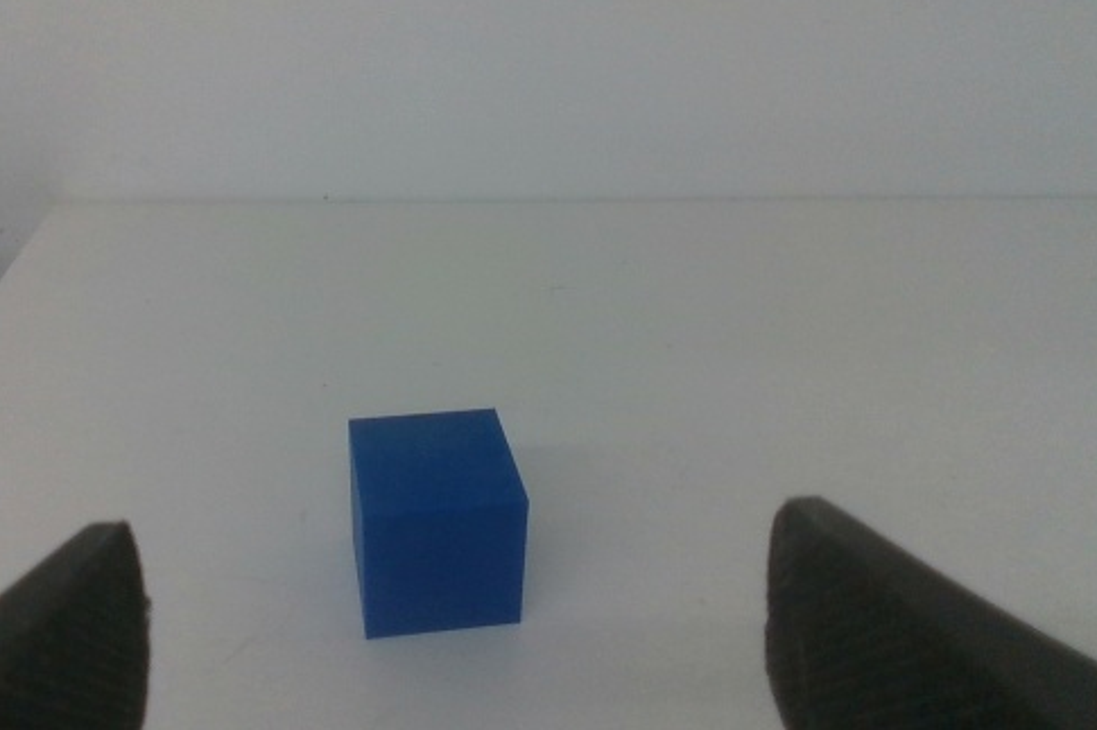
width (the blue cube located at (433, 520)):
53mm
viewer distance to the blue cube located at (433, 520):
306mm
